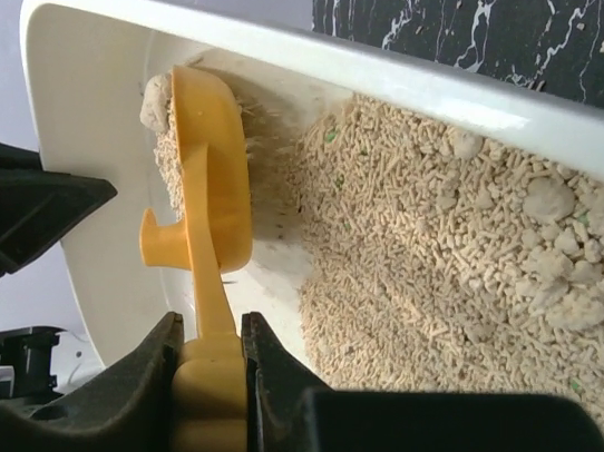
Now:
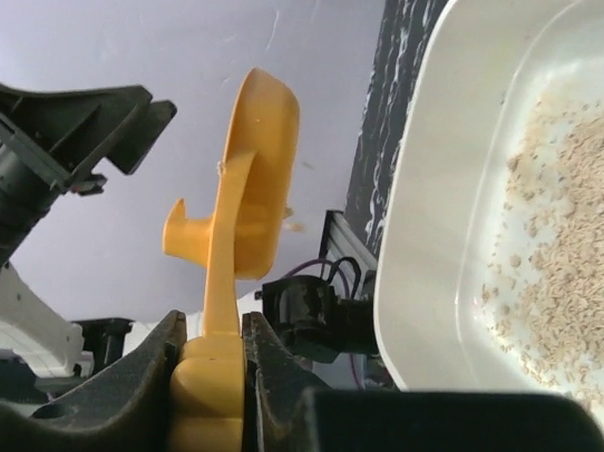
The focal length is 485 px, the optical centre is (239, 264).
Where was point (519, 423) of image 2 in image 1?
on the gripper
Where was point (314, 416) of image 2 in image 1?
on the gripper
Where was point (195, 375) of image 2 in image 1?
moved
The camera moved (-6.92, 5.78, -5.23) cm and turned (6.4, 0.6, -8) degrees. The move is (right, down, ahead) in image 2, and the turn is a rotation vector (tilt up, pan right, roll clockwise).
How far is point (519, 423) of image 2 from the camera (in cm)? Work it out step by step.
In image 1: it moves with the camera, so can't triangulate
Depth ≈ 3.2 cm
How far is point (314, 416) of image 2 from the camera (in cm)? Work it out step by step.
In image 1: it moves with the camera, so can't triangulate
Depth ≈ 3.8 cm
